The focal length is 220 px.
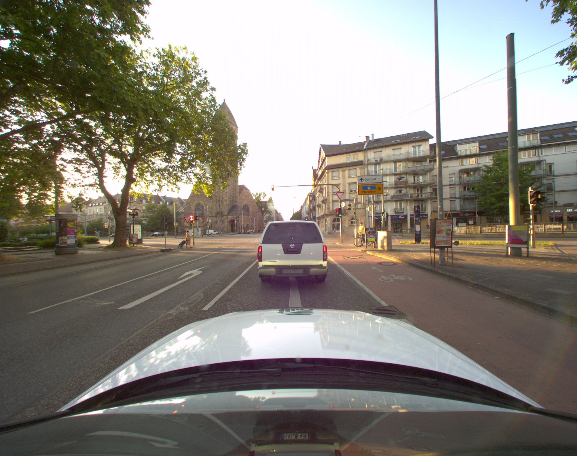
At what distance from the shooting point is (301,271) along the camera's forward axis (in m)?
5.40

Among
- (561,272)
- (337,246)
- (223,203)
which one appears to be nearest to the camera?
(561,272)

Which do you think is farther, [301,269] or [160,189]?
[160,189]

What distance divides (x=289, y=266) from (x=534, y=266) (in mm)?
7736

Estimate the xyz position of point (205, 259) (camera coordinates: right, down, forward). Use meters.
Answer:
(-4.50, 1.68, 11.15)

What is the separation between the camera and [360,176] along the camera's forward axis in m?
13.2

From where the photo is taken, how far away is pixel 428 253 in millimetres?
9628

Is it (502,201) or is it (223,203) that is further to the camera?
(223,203)

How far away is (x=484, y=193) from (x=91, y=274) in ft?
175

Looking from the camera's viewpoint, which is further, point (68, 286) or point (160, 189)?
point (160, 189)

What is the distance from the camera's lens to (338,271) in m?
7.64

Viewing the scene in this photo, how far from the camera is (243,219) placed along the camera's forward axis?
7730cm

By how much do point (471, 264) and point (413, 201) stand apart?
43375 millimetres

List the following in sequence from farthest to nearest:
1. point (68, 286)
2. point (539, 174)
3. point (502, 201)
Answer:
point (539, 174) > point (502, 201) > point (68, 286)

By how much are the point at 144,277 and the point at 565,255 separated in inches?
651

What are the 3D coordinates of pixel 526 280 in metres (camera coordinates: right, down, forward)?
(5.47, 1.24, 5.05)

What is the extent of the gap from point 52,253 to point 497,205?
2190 inches

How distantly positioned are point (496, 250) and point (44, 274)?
20.4 meters

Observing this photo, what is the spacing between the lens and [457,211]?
44525mm

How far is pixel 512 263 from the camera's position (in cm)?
735

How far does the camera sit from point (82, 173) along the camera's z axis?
2214cm

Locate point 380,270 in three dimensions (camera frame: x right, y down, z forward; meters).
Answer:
(2.98, 1.46, 7.28)

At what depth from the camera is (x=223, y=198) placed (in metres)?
78.0
